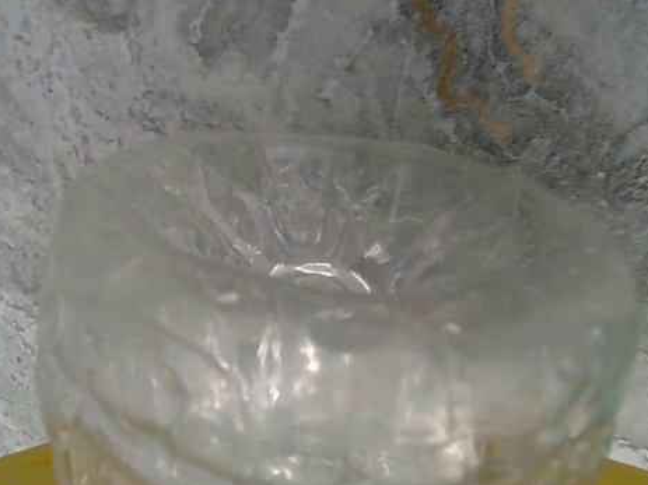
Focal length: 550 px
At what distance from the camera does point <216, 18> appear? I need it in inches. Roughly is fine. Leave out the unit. 3
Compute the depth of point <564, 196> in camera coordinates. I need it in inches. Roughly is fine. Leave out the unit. 4
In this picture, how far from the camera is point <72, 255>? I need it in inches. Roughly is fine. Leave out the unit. 4
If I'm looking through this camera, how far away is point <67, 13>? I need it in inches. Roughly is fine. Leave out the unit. 3
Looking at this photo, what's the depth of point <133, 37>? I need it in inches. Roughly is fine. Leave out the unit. 3
